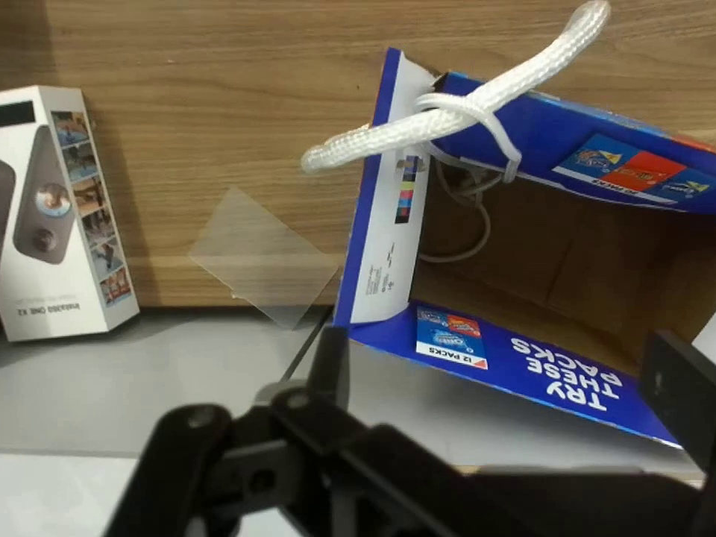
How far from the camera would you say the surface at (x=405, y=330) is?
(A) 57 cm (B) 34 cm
B
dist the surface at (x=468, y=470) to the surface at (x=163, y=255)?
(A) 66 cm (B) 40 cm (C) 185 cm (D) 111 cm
B
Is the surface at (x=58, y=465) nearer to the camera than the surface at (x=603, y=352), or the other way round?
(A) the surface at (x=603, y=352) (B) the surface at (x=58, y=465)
B
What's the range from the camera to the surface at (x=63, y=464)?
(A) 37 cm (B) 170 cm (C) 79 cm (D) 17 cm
A
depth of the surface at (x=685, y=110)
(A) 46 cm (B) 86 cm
A
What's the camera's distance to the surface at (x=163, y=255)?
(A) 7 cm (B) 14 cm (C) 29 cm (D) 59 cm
D
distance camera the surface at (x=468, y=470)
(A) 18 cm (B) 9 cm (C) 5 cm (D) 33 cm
D
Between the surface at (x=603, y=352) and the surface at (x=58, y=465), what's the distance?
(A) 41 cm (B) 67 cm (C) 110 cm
A
